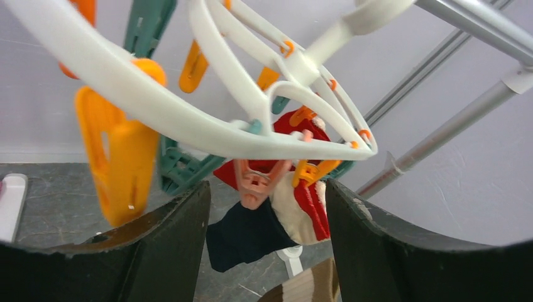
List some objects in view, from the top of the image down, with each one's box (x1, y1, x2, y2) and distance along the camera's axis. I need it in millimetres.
- white plastic drying hanger: [3, 0, 414, 160]; 61 mm
- orange plastic clothespin: [75, 59, 166, 227]; 85 mm
- orange plastic clothespin: [292, 130, 358, 187]; 249 mm
- white plastic object: [0, 174, 28, 243]; 435 mm
- white plastic object: [277, 245, 303, 278]; 606 mm

